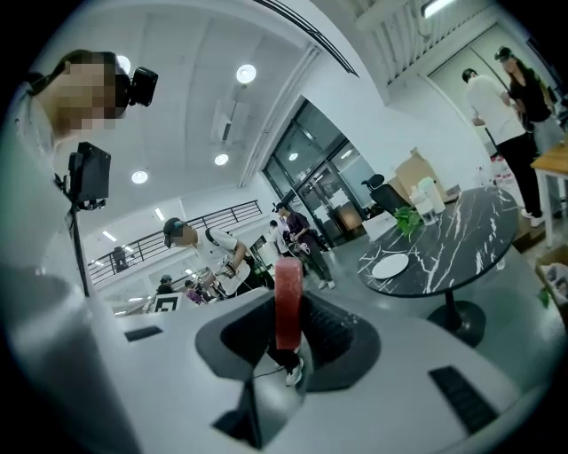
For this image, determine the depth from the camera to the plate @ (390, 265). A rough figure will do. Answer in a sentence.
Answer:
In camera coordinates, the plate @ (390, 265) has a depth of 0.45 meters.
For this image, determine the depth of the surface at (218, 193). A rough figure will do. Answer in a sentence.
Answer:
In camera coordinates, the surface at (218, 193) has a depth of 5.56 meters.
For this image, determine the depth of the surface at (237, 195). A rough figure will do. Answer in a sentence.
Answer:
In camera coordinates, the surface at (237, 195) has a depth of 5.95 meters.
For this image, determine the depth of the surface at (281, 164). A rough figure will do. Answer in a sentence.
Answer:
In camera coordinates, the surface at (281, 164) has a depth of 5.11 meters.
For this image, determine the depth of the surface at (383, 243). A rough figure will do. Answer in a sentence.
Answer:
In camera coordinates, the surface at (383, 243) has a depth of 0.69 meters.
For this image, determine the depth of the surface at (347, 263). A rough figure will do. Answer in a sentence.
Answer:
In camera coordinates, the surface at (347, 263) has a depth of 2.66 meters.
